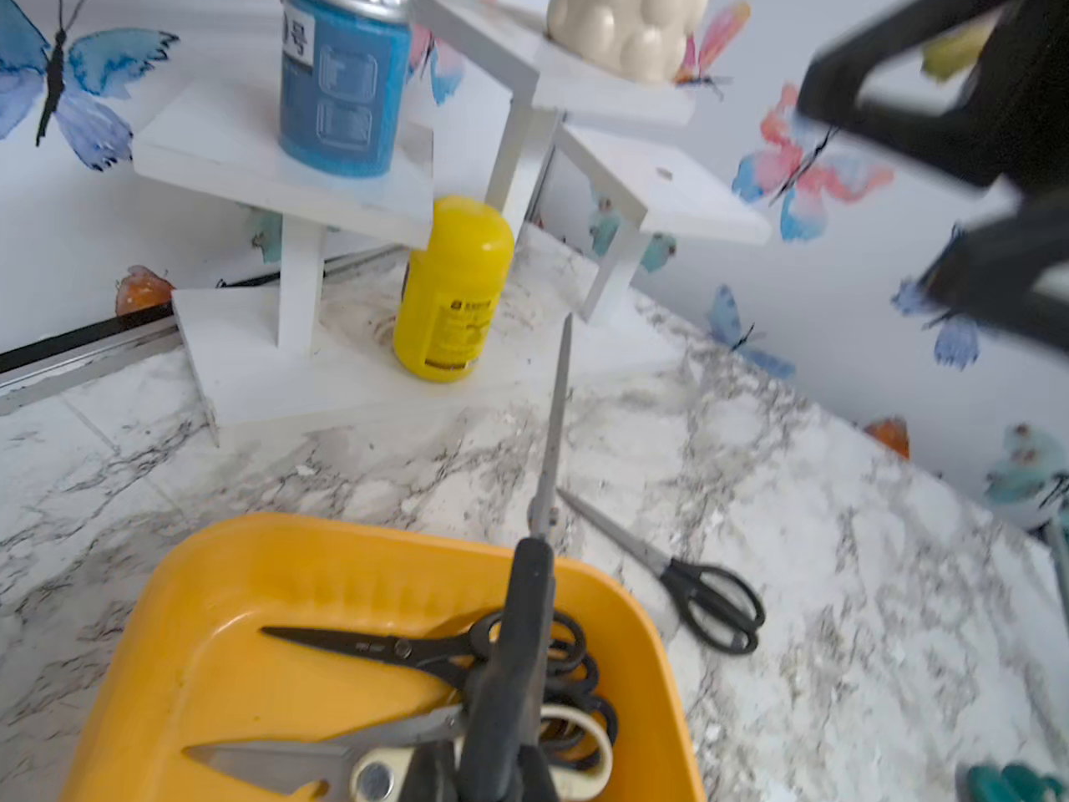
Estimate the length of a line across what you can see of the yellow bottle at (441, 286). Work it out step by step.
Physical span ≈ 6.8 cm
Edge pixels: (407, 275), (496, 304)
Apparent span = √((496 - 407)² + (304 - 275)²) = 94 px
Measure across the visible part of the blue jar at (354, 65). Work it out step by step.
Physical span ≈ 6.3 cm
Edge pixels: (283, 56), (406, 72)
Apparent span = √((406 - 283)² + (72 - 56)²) = 124 px
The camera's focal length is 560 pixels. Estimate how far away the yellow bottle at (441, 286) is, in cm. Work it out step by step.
Depth = focal length × physical span / apparent span = 560 × 6.8 / 94 = 40.5 cm
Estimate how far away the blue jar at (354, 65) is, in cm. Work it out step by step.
Depth = focal length × physical span / apparent span = 560 × 6.3 / 124 = 28.5 cm
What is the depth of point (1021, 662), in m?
0.47
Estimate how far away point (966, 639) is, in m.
0.47
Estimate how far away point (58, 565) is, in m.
0.29
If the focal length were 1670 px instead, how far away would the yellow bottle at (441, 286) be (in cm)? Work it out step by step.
Depth = focal length × physical span / apparent span = 1670 × 6.8 / 94 = 120.8 cm
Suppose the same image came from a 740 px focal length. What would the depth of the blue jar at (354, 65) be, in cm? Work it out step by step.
Depth = focal length × physical span / apparent span = 740 × 6.3 / 124 = 37.6 cm
